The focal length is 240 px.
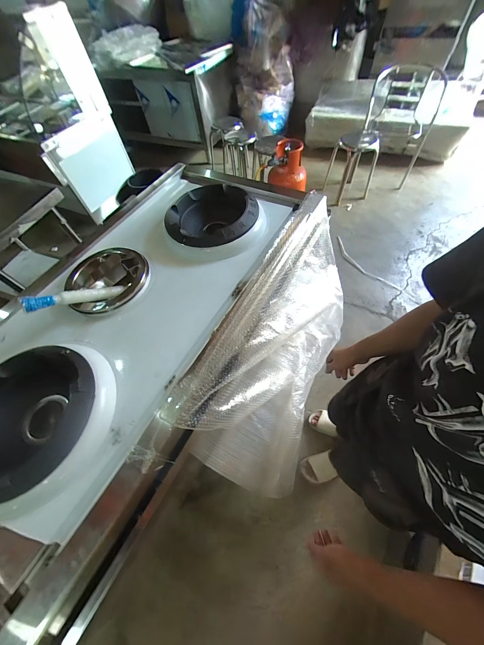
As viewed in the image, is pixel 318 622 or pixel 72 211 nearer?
pixel 318 622

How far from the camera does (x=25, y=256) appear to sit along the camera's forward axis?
75.12 inches

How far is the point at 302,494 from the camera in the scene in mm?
1152

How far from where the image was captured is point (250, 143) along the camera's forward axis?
2.044 metres

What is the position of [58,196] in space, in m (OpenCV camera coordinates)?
(-0.970, -0.665, 1.276)

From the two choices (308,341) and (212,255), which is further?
(308,341)

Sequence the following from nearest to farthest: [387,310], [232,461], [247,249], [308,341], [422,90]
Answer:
1. [232,461]
2. [247,249]
3. [308,341]
4. [387,310]
5. [422,90]

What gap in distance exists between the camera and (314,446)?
1217 mm

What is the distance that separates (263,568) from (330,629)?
0.317 meters

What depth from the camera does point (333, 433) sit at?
48.24 inches

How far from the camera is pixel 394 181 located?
2.157 m

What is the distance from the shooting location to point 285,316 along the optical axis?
0.835m

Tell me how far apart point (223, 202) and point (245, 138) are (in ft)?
4.467

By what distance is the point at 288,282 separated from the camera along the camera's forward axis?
870 millimetres

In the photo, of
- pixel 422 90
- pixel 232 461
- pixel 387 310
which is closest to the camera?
pixel 232 461

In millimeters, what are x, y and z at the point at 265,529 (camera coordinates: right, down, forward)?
(107, 948, 1105)

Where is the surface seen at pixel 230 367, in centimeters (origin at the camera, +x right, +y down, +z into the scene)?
(-3.2, 13.1, 69.5)

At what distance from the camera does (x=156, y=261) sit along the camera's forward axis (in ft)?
3.113

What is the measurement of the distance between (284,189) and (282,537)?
1.568 meters

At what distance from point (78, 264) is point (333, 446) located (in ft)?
4.645

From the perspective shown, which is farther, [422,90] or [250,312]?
[422,90]

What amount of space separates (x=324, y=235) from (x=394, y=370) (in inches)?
28.51

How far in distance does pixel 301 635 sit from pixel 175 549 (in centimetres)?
58.6
